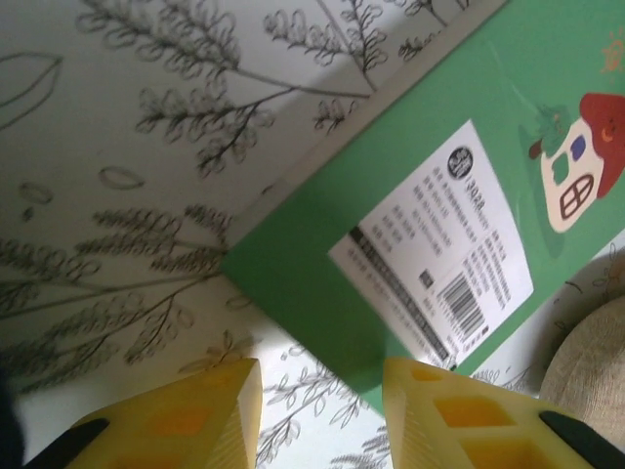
- point x=196, y=237 camera range: 78 millimeters
- distance camera to point x=61, y=121: 61 millimeters
- point x=566, y=254 farther than point x=594, y=41 by: 27 millimeters
- nearest to cam (point x=195, y=45|point x=271, y=394): point x=195, y=45
- point x=156, y=340 distance to camera: 82 millimeters
